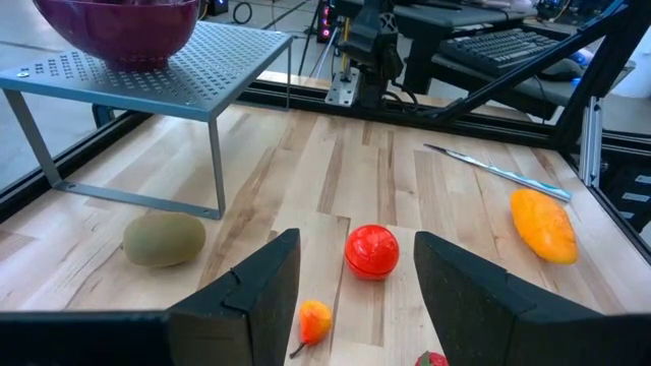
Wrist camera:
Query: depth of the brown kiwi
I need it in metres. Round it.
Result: 0.29 m
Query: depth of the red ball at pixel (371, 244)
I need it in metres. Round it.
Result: 0.32 m
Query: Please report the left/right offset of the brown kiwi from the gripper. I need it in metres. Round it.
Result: 0.16 m left
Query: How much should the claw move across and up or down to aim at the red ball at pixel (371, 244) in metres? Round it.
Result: 0.03 m right, 0.11 m down
